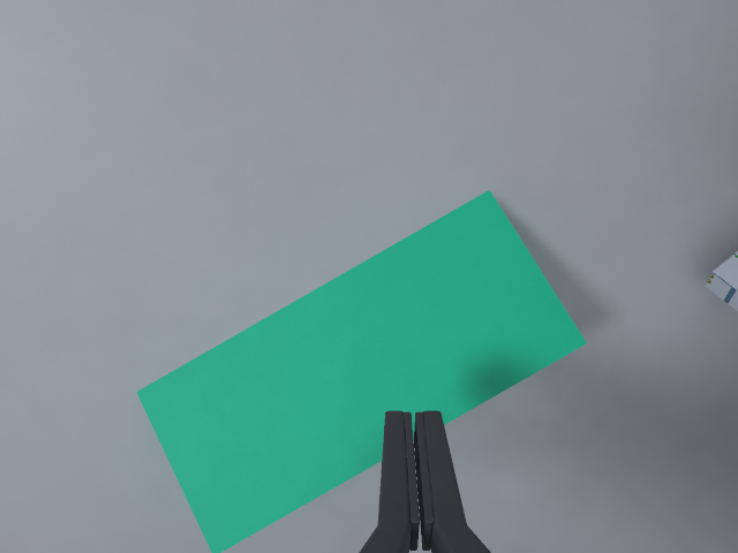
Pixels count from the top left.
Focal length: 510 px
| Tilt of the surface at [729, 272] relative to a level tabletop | 54 degrees |
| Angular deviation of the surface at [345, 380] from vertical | 58 degrees |
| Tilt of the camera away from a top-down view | 23 degrees |
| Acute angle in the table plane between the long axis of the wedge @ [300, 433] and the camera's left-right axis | 28 degrees |
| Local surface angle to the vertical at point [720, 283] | 1 degree |
